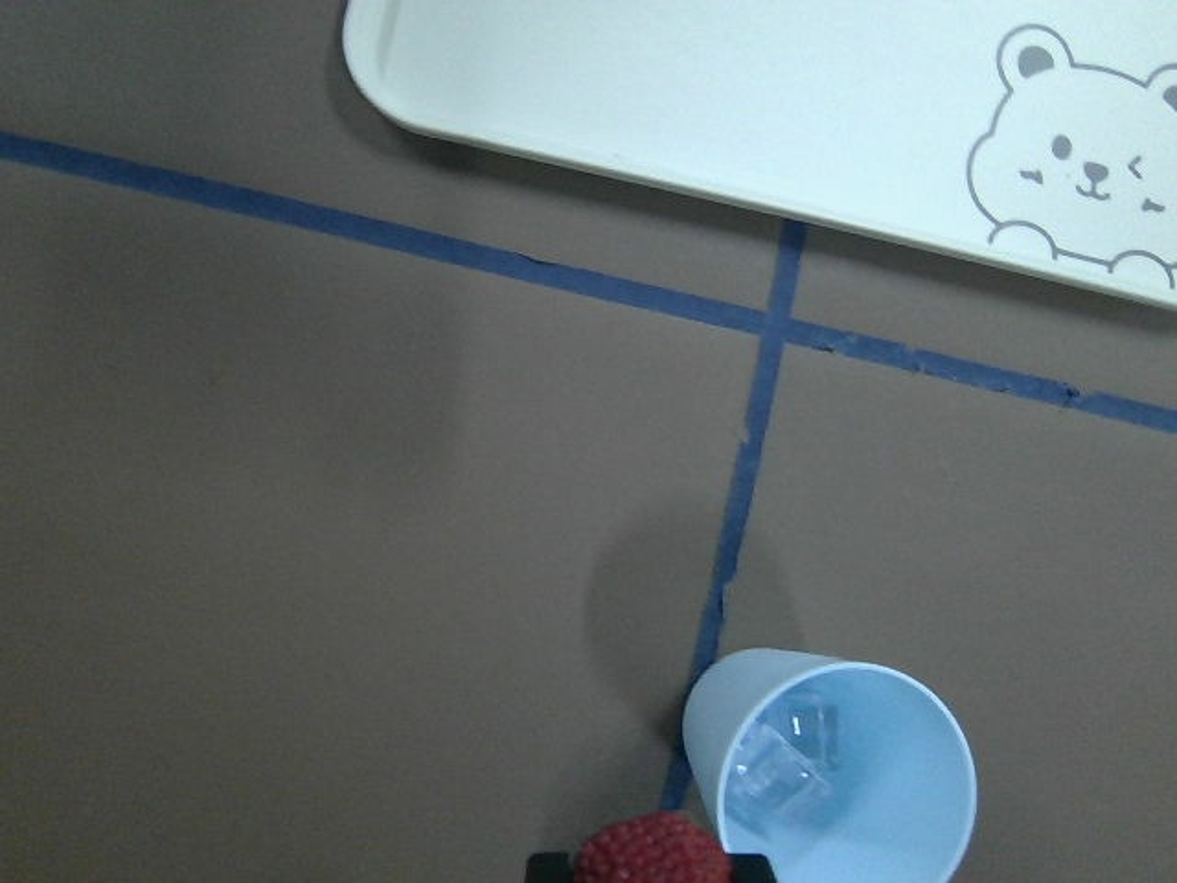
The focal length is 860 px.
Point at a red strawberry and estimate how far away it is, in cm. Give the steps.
Pixel: (659, 847)
Edge pixels: (582, 847), (719, 847)
Size in the image = 719 - 582 = 137 px
Physical size ≈ 2.4 cm
Distance = focal length × physical size / size in the image = 860 × 2.4 / 137 = 15.1 cm
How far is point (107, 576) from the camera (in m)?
0.29
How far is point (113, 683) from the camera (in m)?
0.29
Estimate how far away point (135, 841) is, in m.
0.29
